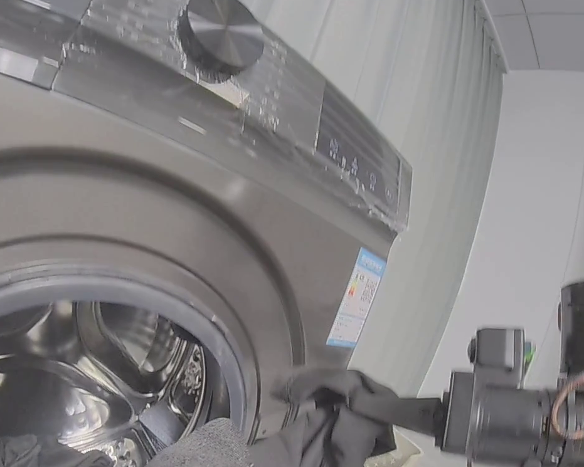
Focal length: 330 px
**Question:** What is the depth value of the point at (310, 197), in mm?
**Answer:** Roughly 287 mm.

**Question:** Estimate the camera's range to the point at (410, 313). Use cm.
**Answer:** Somewhere near 177.3 cm.

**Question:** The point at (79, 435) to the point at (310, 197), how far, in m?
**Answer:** About 0.558 m, straight-line.

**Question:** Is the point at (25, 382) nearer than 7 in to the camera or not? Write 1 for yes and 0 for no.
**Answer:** 0

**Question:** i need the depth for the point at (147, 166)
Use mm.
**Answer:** Roughly 189 mm from the viewpoint.

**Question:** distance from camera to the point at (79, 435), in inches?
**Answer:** 16.6 in or so.

